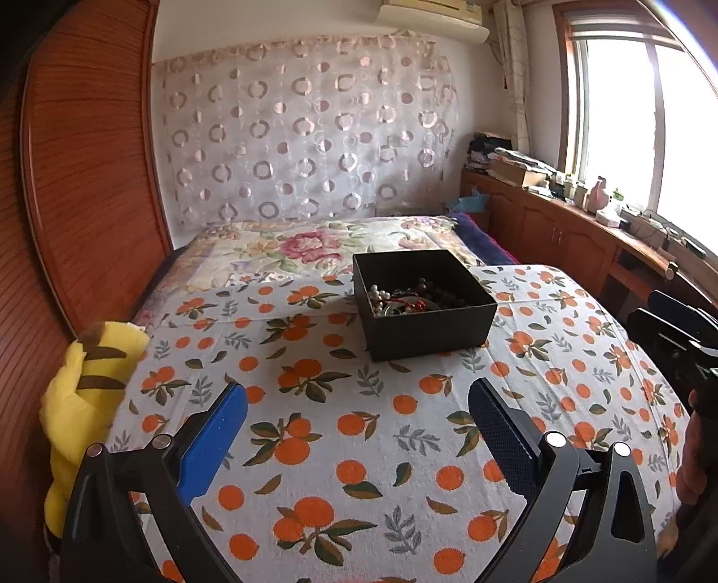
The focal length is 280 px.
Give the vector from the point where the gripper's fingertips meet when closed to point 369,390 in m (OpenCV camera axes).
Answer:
(0.010, 0.042, 0.110)

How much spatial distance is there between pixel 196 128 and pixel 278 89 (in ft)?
2.179

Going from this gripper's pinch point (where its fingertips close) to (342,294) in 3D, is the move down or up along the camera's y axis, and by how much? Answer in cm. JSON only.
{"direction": "up", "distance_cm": 4.9}

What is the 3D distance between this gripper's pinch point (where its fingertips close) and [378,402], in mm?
112

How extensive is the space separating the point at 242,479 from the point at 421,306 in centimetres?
24.5

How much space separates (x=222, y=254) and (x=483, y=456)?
1.151 m

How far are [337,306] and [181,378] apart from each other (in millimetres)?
204

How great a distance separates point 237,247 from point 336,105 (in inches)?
52.74

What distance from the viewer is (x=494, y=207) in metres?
1.755

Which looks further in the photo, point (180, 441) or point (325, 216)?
point (325, 216)

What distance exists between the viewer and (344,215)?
2.131m

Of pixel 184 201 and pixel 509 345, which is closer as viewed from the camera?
pixel 509 345

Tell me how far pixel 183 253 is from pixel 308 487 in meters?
1.215

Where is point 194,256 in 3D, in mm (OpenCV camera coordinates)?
(-688, -204, 1000)

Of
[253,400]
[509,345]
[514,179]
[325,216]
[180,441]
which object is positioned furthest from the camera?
[325,216]

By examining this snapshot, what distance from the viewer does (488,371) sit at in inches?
9.96

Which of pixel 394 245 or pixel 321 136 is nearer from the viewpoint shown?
pixel 394 245

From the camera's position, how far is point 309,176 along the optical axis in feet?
6.225

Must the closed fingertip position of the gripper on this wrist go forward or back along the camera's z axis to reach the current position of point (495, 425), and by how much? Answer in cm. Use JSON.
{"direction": "back", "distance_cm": 4.7}

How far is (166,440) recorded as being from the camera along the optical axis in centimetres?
6.1

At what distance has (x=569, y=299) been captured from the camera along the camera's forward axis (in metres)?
0.355

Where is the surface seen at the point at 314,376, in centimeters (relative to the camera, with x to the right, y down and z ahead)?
(-4.1, 6.8, 25.3)

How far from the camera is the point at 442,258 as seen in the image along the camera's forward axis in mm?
348

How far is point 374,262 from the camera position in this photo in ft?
1.115

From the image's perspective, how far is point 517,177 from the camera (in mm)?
1463

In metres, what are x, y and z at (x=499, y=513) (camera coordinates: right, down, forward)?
(0.101, 0.150, 0.137)

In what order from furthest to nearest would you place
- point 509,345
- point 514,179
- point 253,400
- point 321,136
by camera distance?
1. point 321,136
2. point 514,179
3. point 509,345
4. point 253,400
